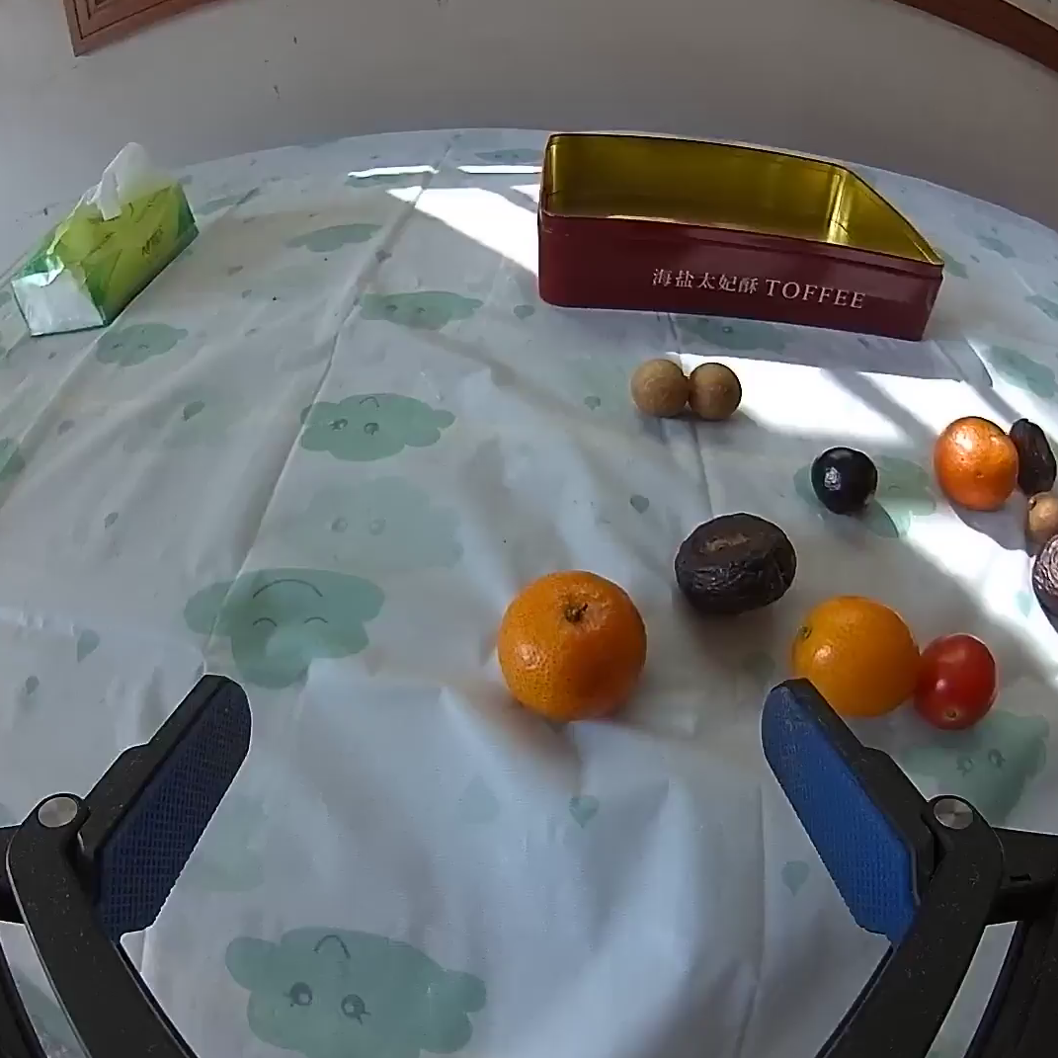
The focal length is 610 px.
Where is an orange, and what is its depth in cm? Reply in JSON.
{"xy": [570, 638], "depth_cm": 15.2}
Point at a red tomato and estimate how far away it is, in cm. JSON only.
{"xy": [954, 691], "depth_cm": 13.8}
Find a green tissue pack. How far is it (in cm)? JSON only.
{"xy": [131, 223], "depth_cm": 34.8}
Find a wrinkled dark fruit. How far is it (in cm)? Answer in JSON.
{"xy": [735, 563], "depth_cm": 16.6}
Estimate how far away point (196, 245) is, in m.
0.409
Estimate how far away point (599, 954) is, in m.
0.120
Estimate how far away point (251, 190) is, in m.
0.491
